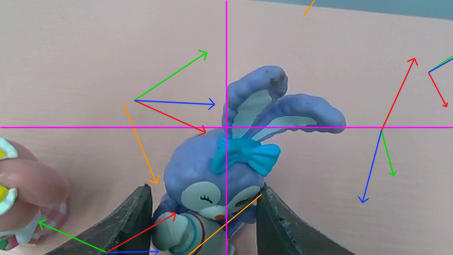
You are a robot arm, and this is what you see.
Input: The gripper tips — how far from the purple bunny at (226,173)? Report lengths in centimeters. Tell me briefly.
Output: About 2.9 centimeters from the purple bunny at (226,173).
